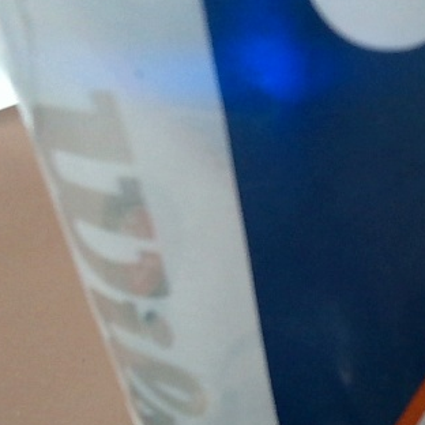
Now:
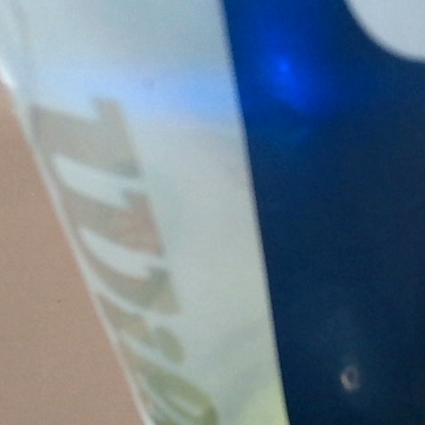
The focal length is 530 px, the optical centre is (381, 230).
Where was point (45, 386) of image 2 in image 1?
out of view
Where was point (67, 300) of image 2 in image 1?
[90, 360]
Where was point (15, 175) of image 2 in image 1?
[41, 225]
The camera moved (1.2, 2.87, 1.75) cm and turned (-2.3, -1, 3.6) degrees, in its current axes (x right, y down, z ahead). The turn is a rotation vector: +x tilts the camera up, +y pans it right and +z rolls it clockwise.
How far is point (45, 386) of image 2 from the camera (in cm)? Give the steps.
In image 1: out of view, so can't triangulate
Depth ≈ 20.7 cm
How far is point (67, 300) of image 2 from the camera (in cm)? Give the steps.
In image 1: (90, 360)
Lens distortion: small
Corrected for the turn = (90, 360) rotated by (2.3, 1, -3.6) degrees = (113, 354)
Parallax in y = 354 − 300 = 54 px
Pixels from centre = 354 − 230 = 124 px
Depth = (focal length × move down − pixels from centre × move ahead) ÷ parallax = (530 × 2.87 − 124 × 1.75) ÷ 54 = (1521.1 − 217) ÷ 54 = 1304.1 ÷ 54 = 24.1 cm
